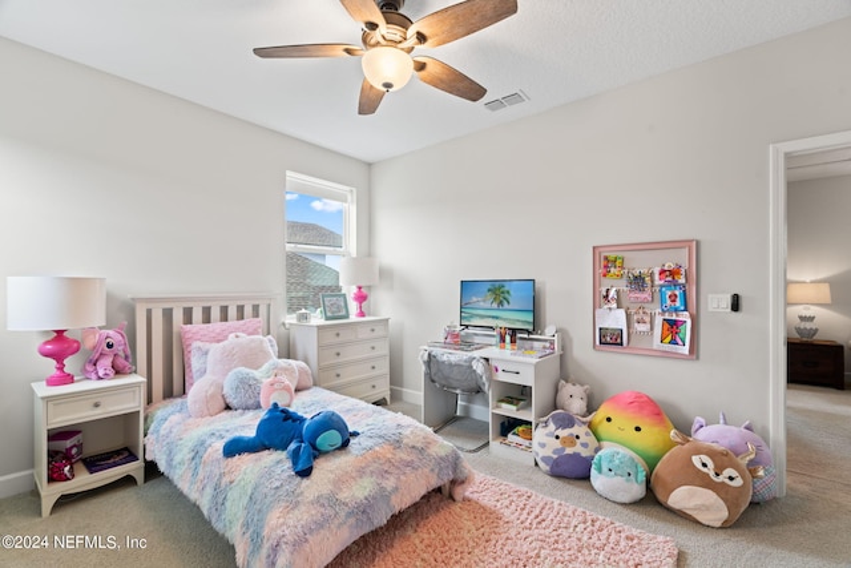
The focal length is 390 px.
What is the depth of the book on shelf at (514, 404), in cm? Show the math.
Opposite edges: (497, 400), (527, 405)
True span ~ 23.2 cm
Span in the image = sqrt((527 - 497)**2 + (405 - 400)**2) = 30 px
Depth = focal length * true span / span in the image = 390 * 23.2 / 30 = 301.6 cm
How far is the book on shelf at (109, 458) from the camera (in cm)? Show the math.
Opposite edges: (84, 467), (133, 453)
True span ~ 31.4 cm
Span in the image = sqrt((133 - 84)**2 + (467 - 453)**2) = 51 px
Depth = focal length * true span / span in the image = 390 * 31.4 / 51 = 240.1 cm
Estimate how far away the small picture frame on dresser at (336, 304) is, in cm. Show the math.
Opposite edges: (321, 306), (348, 306)
True span ~ 25.8 cm
Span in the image = 348 - 321 = 27 px
Depth = focal length * true span / span in the image = 390 * 25.8 / 27 = 372.7 cm
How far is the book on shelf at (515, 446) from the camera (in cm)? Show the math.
Opposite edges: (500, 443), (531, 447)
True span ~ 22.6 cm
Span in the image = sqrt((531 - 500)**2 + (447 - 443)**2) = 31 px
Depth = focal length * true span / span in the image = 390 * 22.6 / 31 = 284.3 cm
